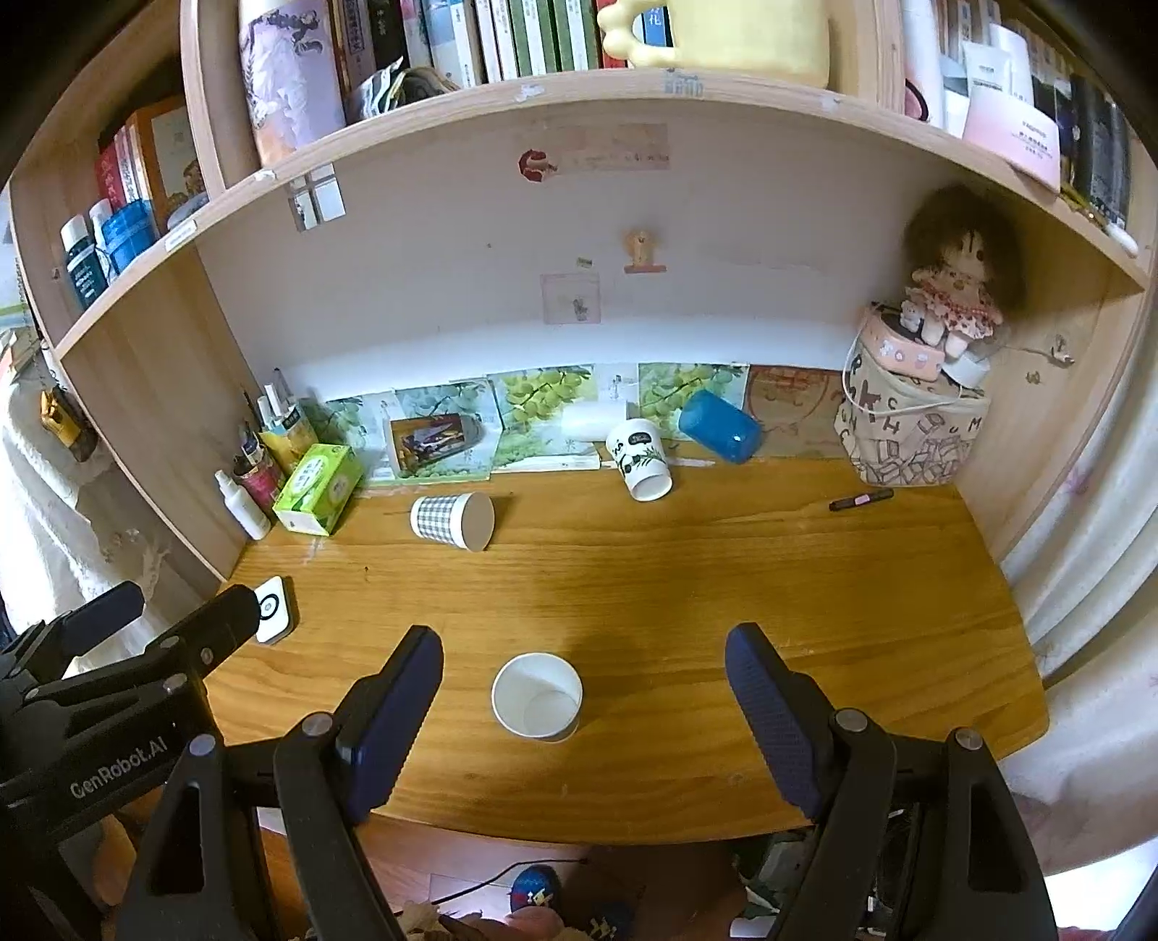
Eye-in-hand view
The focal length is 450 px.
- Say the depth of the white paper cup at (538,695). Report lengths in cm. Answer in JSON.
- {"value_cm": 34.7}
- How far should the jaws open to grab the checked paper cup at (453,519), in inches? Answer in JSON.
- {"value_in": 2.3}
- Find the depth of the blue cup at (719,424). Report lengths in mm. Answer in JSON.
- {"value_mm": 571}
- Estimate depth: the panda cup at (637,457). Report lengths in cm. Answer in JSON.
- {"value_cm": 52.9}
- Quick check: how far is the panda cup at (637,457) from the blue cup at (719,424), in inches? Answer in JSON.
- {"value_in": 5.3}
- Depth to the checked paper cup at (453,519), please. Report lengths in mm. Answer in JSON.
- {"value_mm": 484}
